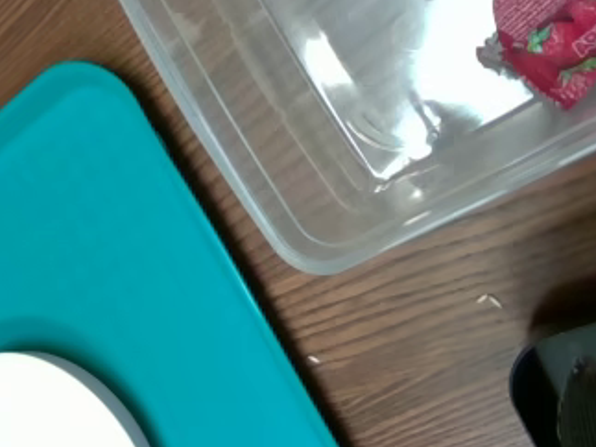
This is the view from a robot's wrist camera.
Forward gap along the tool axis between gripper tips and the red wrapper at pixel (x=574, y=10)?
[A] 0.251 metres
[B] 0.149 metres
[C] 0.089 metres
B
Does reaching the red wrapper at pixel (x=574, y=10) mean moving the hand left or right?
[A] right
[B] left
A
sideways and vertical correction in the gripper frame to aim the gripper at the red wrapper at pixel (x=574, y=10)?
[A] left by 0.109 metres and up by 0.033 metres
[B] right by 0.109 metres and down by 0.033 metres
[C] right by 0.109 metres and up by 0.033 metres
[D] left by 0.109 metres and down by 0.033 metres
C
